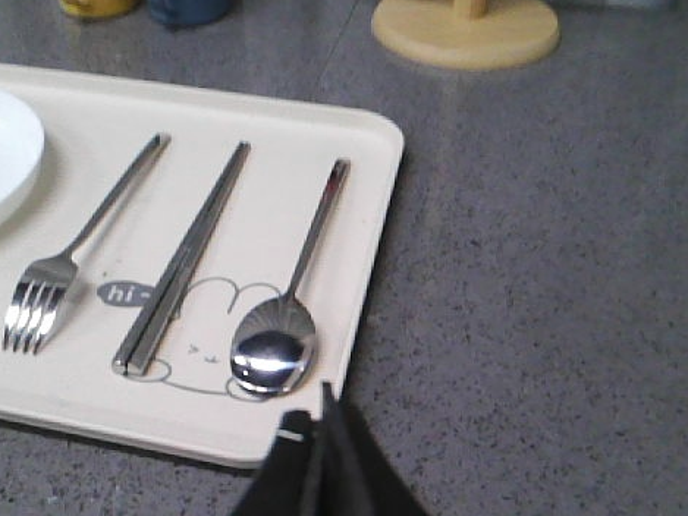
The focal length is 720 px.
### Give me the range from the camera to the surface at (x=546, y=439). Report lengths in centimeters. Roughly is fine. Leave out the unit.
29

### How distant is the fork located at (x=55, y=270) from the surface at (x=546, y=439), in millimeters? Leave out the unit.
228

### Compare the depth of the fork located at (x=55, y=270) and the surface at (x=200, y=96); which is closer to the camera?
fork located at (x=55, y=270)

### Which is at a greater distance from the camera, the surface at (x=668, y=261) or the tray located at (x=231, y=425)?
surface at (x=668, y=261)

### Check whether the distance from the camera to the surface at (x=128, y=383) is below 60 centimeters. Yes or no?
yes

